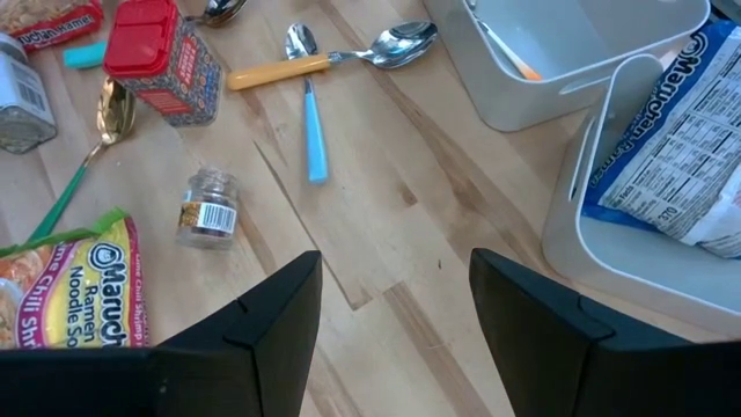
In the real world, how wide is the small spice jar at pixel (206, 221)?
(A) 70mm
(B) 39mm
(B)
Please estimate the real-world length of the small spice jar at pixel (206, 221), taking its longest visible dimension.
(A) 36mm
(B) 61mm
(B)
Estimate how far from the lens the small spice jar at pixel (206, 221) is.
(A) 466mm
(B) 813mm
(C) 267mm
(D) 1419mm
(C)
